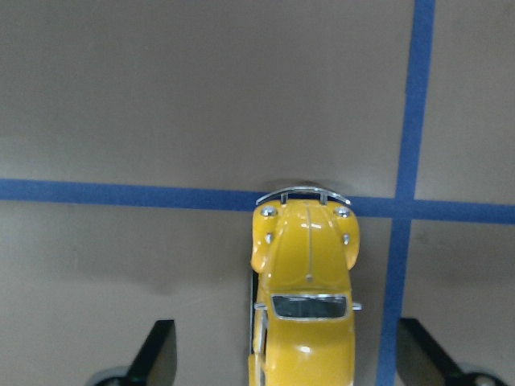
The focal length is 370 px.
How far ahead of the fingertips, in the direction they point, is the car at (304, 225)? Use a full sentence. To be level with the car, the gripper must still advance 5 millimetres.
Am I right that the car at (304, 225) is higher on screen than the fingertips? Yes.
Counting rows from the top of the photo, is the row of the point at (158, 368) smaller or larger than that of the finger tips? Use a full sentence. The row number is larger for the point at (158, 368).
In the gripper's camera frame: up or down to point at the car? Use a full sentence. In the gripper's camera frame, the direction toward the car is up.
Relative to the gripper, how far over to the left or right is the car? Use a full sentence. The TCP must translate sideways to align with the car, by 7 millimetres right.
